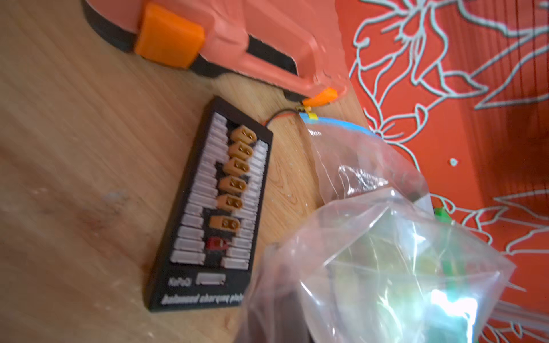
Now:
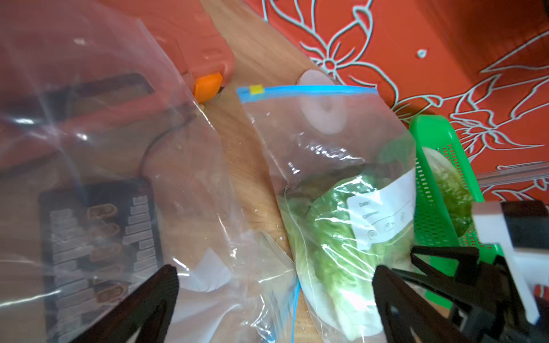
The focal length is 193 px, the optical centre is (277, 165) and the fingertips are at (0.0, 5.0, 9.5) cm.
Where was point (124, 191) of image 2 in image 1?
[259, 132]
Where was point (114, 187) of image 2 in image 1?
[254, 124]
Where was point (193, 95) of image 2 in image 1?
[314, 97]
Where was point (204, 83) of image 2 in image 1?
[327, 93]
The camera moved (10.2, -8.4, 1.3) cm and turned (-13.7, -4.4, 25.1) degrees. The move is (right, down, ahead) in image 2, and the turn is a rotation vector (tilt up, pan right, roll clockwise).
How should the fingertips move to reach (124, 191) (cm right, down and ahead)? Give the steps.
Same point in image 1: (259, 132)
Lens distortion: small
Without the rotation = (259, 132) rotated by (13.7, 4.4, -25.1) degrees = (249, 92)
Shift in x = 249 - 124 = 125 px
Pixels from centre = 249 - 277 = -28 px
Depth = (focal length × move right - pixels from centre × move ahead) / shift = (193 × 10.2 - (-28) × 1.3) / 125 = (1968.6 - (-36.4)) / 125 = 2005 / 125 = 16.0 cm
Right of the camera ≈ -12.7 cm
Down from the camera ≈ 2.0 cm
From the fingertips = (right, down, depth) - fingertips = (-12.7, 2.0, 16.0) - (0.0, 5.0, 9.5) = (-12.7, -3.0, 6.5) cm
Would closing now pinch that exact spot? no
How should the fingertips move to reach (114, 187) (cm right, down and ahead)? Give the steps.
Same point in image 1: (254, 124)
Lens distortion: small
Without the rotation = (254, 124) rotated by (13.7, 4.4, -25.1) degrees = (241, 86)
Shift in x = 241 - 114 = 127 px
Pixels from centre = 241 - 277 = -36 px
Depth = (focal length × move right - pixels from centre × move ahead) / shift = (193 × 10.2 - (-36) × 1.3) / 127 = (1968.6 - (-46.8)) / 127 = 2015.4 / 127 = 15.9 cm
Right of the camera = (x - centre x) × depth / focal length = (114 - 277) × 15.9 / 193 = -13.4 cm
Down from the camera = (y - centre y) × depth / focal length = (187 - 165) × 15.9 / 193 = 1.8 cm
From the fingertips = (right, down, depth) - fingertips = (-13.4, 1.8, 15.9) - (0.0, 5.0, 9.5) = (-13.4, -3.2, 6.4) cm
Would closing now pinch that exact spot? no
